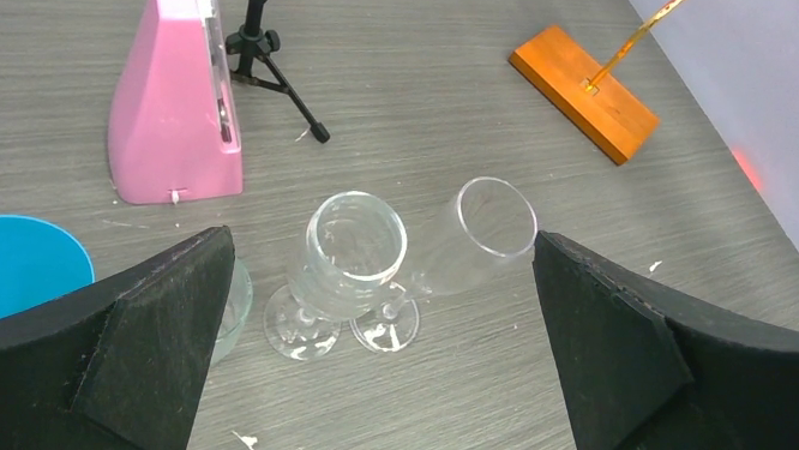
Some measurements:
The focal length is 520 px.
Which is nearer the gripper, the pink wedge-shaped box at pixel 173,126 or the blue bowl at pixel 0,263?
blue bowl
